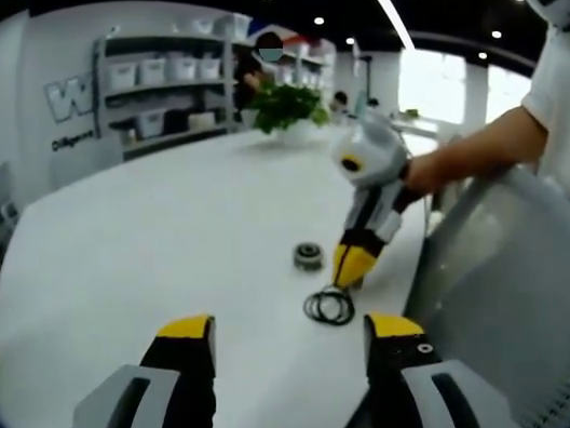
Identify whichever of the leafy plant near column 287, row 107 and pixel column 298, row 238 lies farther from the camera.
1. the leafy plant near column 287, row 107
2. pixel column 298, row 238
1. the leafy plant near column 287, row 107
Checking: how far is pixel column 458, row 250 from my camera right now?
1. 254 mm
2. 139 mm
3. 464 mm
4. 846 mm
1. 254 mm
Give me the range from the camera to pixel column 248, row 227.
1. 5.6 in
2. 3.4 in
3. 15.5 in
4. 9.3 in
3. 15.5 in
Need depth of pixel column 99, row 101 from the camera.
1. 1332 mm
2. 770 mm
1. 1332 mm
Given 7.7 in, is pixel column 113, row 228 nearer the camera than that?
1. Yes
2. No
2. No
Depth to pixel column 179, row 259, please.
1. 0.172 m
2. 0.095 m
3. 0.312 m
3. 0.312 m
